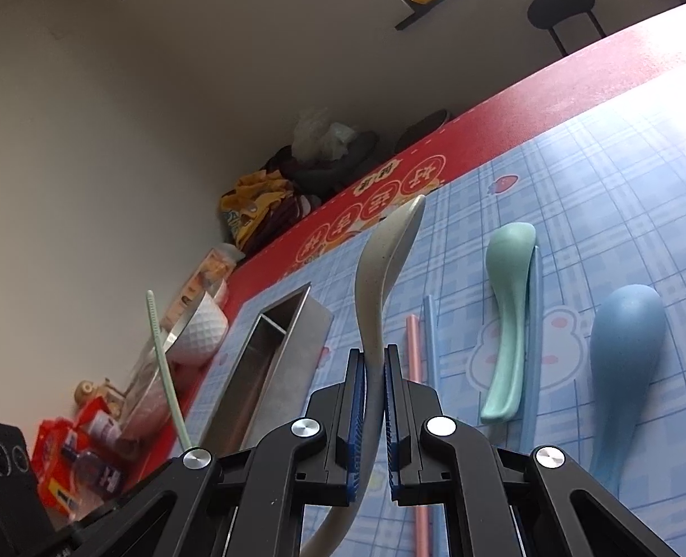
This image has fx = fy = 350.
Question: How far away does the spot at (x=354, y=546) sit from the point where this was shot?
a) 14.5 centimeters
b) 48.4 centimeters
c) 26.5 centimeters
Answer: a

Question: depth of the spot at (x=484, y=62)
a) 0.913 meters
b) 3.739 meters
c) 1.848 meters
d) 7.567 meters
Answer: a

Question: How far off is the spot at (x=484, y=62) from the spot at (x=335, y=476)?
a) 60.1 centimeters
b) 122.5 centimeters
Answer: b

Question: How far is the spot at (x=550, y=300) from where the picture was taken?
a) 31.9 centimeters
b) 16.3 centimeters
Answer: b

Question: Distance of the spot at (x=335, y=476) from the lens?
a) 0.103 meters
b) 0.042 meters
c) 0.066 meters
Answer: c

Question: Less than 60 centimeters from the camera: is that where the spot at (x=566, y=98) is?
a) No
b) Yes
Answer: b

